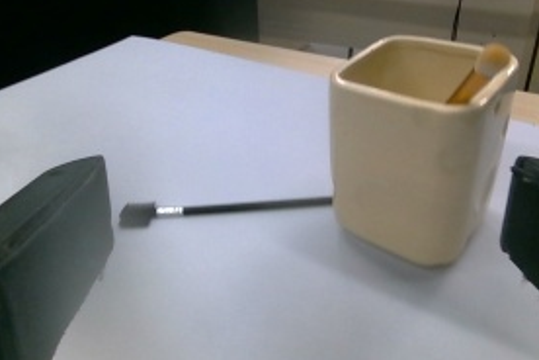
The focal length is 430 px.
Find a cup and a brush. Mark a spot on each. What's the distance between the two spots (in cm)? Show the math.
Cup: pixel (414, 145), depth ≈ 20.6 cm
Brush: pixel (481, 77), depth ≈ 21.8 cm
Gap across the image ≈ 5.2 cm
Depth gap = 21.8 − 20.6 = 1.2 cm
Straight-line distance = √(gap across the image² + depth gap²) = √(5.2² + 1.2²) = 5.3 cm
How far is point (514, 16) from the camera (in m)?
1.304
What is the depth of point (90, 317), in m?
0.248
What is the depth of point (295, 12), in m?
1.751
